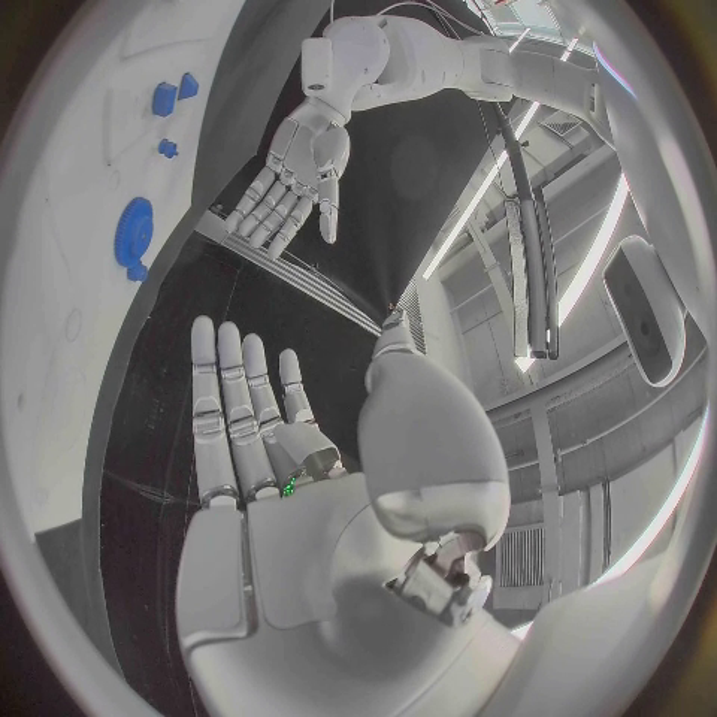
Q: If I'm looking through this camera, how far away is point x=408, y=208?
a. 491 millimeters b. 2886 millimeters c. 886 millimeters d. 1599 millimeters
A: c
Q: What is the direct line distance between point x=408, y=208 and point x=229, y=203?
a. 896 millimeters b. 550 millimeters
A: a
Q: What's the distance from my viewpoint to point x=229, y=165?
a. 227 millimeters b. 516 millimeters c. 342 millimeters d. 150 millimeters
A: c
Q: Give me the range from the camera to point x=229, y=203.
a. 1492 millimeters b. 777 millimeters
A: b
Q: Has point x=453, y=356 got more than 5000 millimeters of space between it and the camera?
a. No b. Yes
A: a
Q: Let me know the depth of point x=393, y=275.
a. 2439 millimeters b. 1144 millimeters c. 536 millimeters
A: b
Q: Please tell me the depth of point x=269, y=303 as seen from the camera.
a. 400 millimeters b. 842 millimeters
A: b
